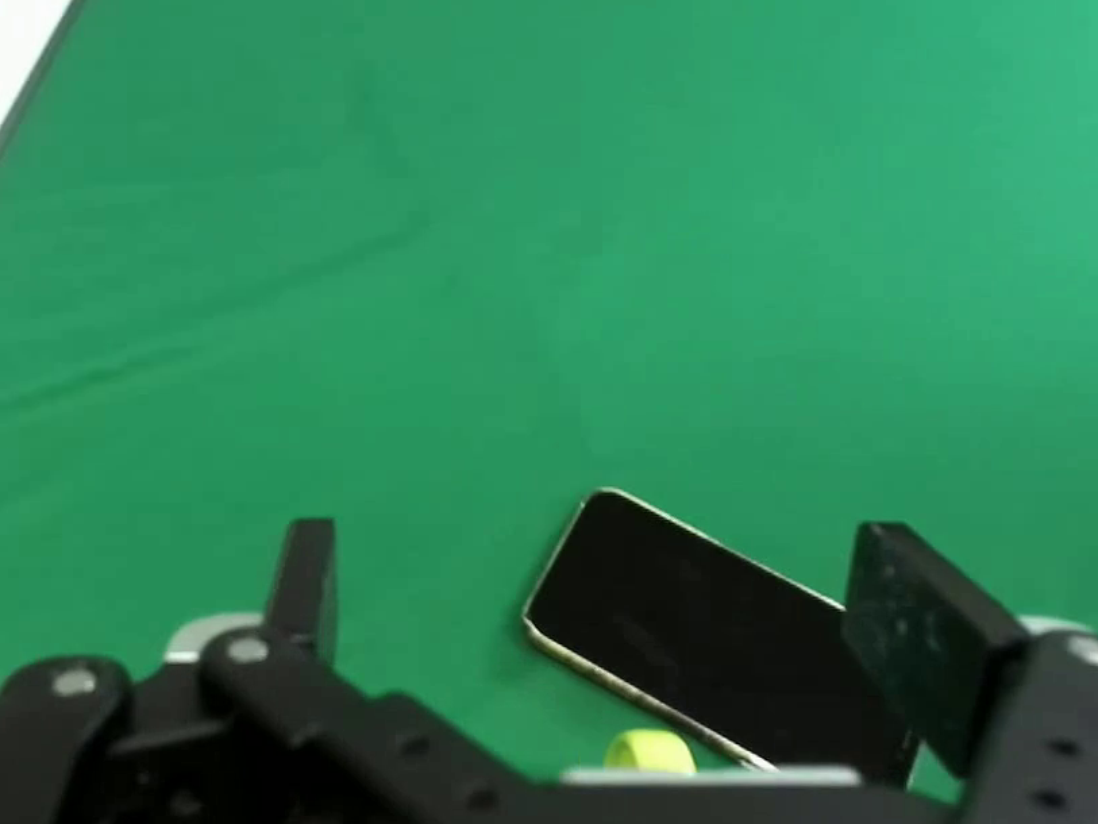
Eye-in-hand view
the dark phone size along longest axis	14.7 cm
